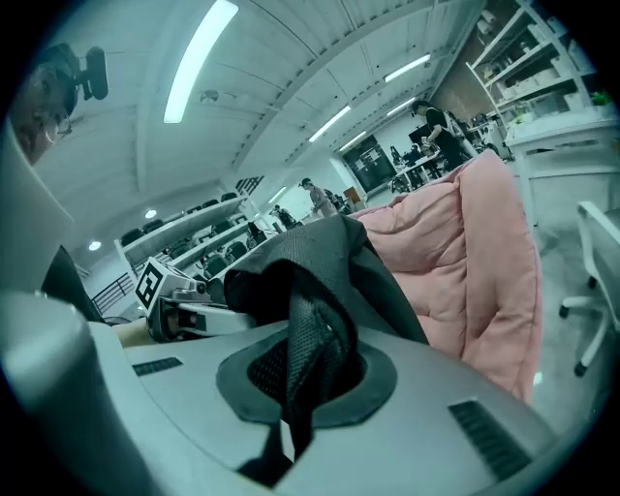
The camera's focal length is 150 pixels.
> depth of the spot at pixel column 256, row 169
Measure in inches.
Estimated at 135.6 in.
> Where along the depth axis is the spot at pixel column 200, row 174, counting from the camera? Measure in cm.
I'd estimate 234.5 cm.
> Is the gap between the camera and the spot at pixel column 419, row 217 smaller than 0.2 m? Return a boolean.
False
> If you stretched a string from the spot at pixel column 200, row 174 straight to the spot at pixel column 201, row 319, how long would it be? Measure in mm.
It comes to 3423 mm.
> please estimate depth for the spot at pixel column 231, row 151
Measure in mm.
I'd estimate 2452 mm.
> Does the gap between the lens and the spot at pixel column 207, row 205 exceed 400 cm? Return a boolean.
False
